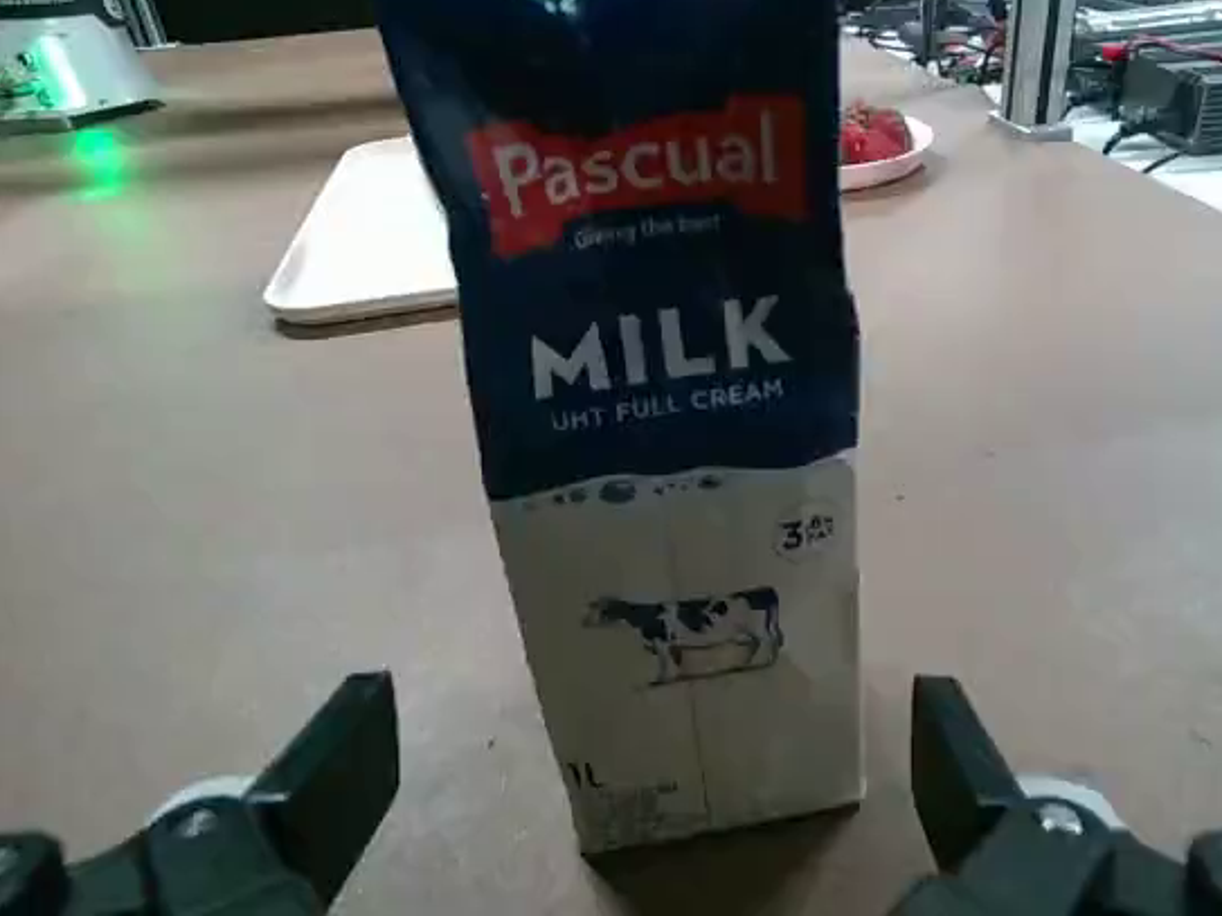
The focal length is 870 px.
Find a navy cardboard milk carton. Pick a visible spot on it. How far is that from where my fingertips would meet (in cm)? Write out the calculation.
Where the fingertips would meet: at (661, 684), depth ≈ 15.6 cm
Navy cardboard milk carton: at (629, 138), depth ≈ 13.1 cm
Ahead = object depth - fingertip depth = 13.1 - 15.6 = -2.5 cm
Right of the fingertips ≈ -0.4 cm
Down from the fingertips ≈ -9.1 cm
Straight-line distance = sqrt(ahead^2 + right^2 + down^2) = sqrt((-2.5)^2 + (-0.4)^2 + (-9.1)^2) = 9.4 cm
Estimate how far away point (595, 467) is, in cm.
15.7
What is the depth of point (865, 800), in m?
0.218
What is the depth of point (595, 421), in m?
0.153
